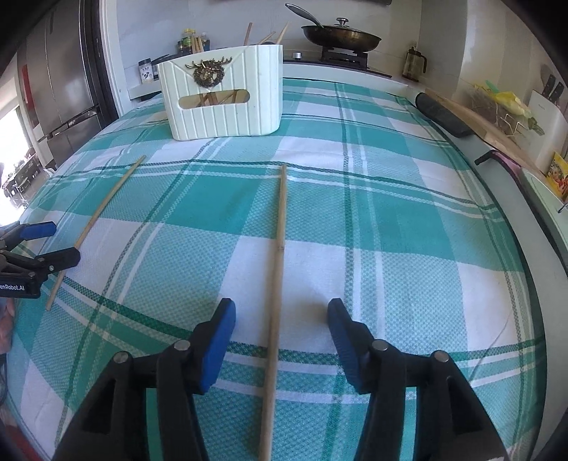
1. For my depth test, please say which of point (446, 284) and the brass stag emblem near (209, 74) is the farther object.
the brass stag emblem near (209, 74)
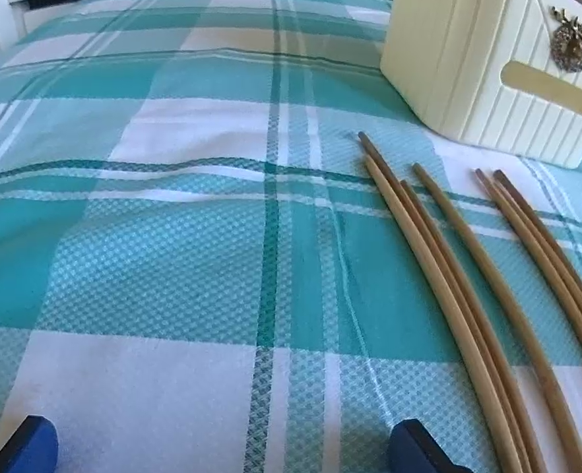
2. For my depth test, please say which of the teal checked tablecloth near (158, 282) and the cream utensil box near (505, 70) is the farther object.
the cream utensil box
